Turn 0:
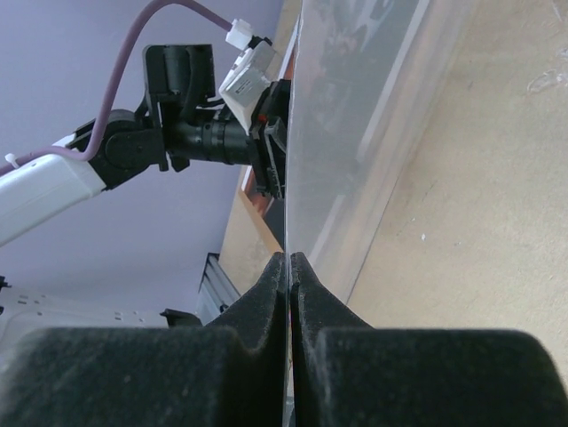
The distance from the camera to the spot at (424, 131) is 36.4 cm.
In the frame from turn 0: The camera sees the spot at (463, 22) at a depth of 34.3 cm.
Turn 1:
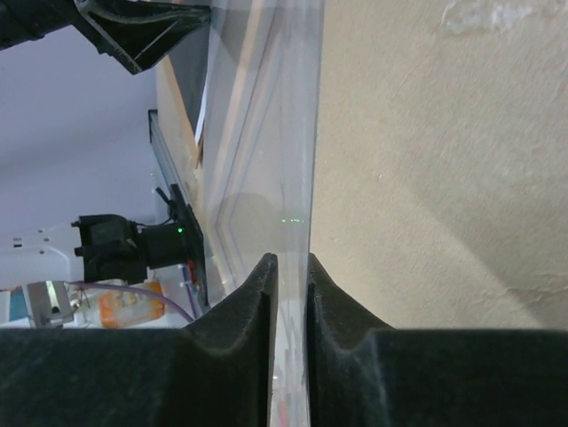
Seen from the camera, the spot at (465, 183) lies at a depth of 13.9 cm.
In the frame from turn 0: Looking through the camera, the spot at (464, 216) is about 31.3 cm away.
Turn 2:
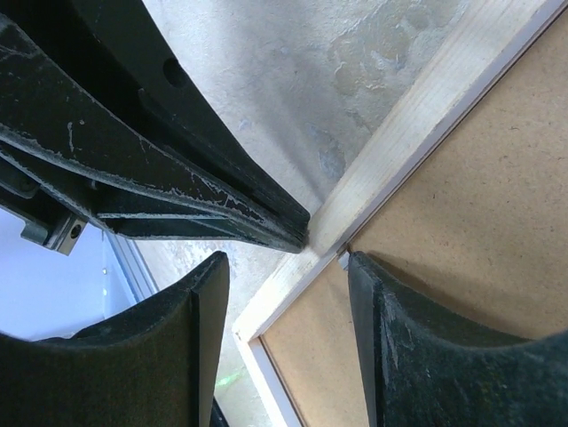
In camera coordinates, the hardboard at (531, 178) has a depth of 9.7 cm.
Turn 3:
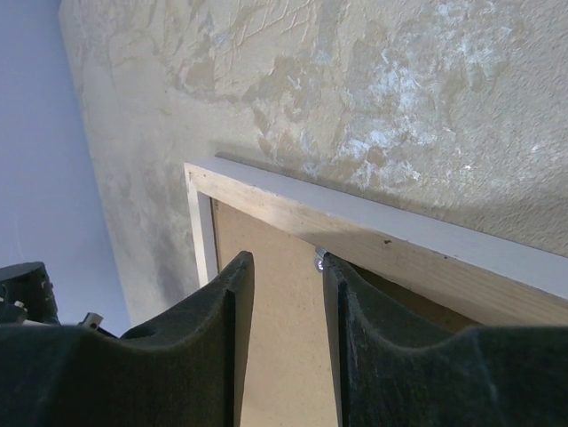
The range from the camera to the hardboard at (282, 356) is 20.2 cm.
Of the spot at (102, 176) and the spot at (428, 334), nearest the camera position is the spot at (428, 334).
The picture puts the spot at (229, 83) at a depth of 20.3 cm.
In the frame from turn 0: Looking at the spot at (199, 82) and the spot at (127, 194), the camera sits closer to the spot at (199, 82).
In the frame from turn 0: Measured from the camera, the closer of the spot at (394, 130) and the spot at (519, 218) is the spot at (519, 218).
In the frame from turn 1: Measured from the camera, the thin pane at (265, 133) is 28.3 cm away.
